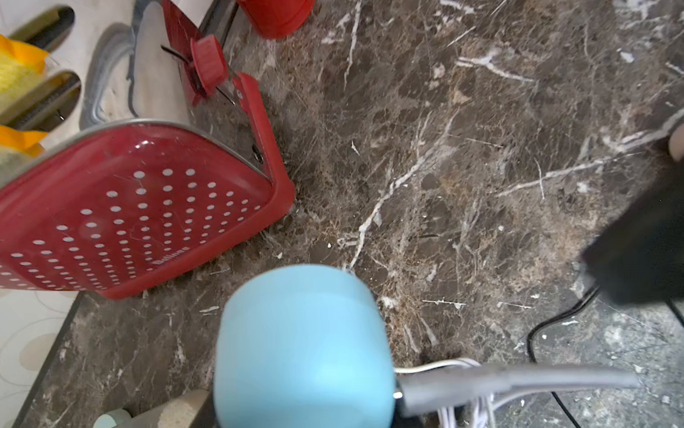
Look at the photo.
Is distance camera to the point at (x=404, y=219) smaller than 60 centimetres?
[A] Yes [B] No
[A] Yes
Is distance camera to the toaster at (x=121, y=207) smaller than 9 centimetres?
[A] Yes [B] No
[B] No
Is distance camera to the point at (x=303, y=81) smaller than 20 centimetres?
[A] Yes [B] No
[B] No
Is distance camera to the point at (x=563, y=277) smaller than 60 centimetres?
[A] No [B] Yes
[B] Yes
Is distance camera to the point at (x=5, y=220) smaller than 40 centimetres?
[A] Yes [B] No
[A] Yes
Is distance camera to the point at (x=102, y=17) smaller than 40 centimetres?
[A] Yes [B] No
[A] Yes
